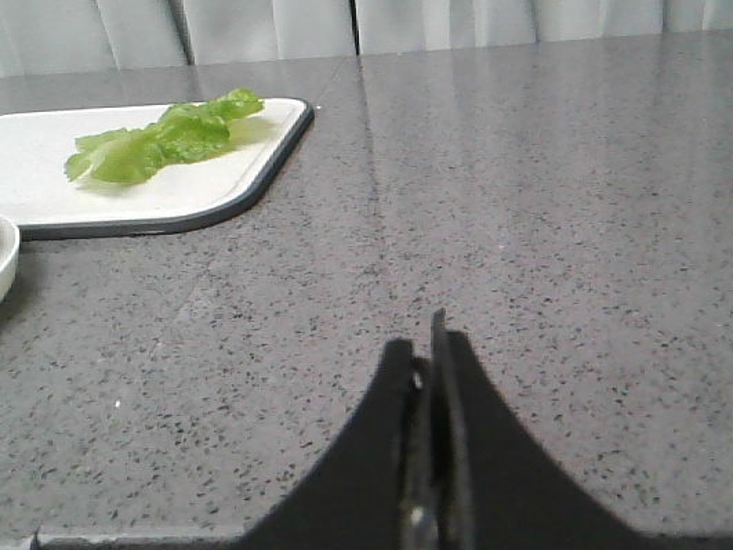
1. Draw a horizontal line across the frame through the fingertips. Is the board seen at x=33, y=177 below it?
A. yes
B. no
B
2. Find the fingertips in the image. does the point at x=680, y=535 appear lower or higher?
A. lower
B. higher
A
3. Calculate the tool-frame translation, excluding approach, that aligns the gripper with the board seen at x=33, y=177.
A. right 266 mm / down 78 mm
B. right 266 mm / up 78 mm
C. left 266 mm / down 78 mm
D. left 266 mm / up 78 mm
C
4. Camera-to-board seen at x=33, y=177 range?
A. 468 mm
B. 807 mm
A
